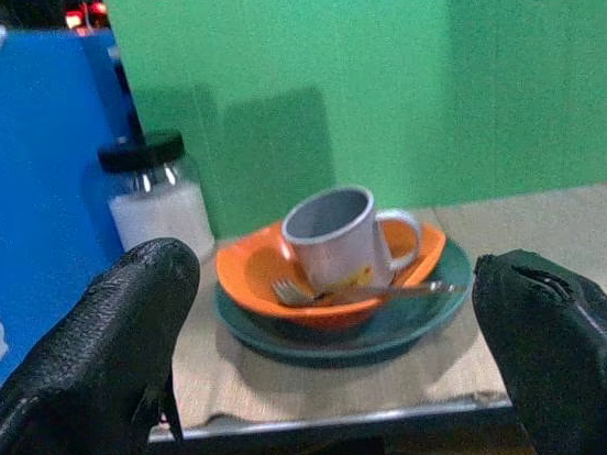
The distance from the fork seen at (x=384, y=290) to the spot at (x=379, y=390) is 0.073 m.
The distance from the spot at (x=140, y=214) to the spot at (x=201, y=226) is 0.077 m.
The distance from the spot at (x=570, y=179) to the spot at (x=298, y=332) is 0.451 m.
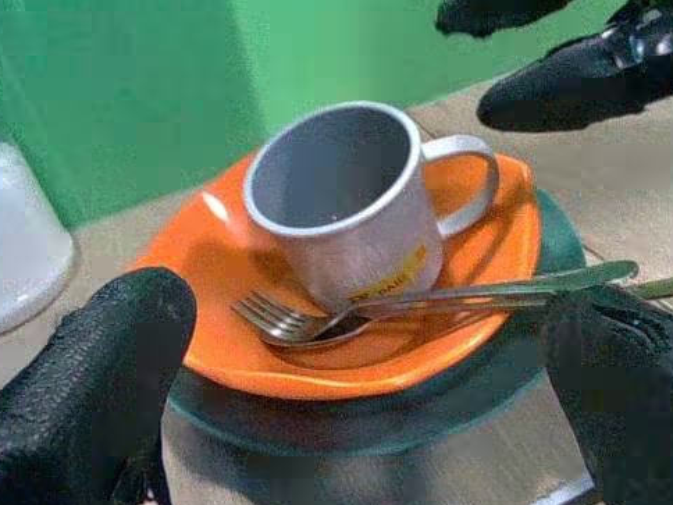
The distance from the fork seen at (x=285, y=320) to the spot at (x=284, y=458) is 0.065 m.
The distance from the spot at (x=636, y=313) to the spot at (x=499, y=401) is 0.153 m.
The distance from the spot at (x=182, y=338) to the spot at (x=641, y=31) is 0.156 m.
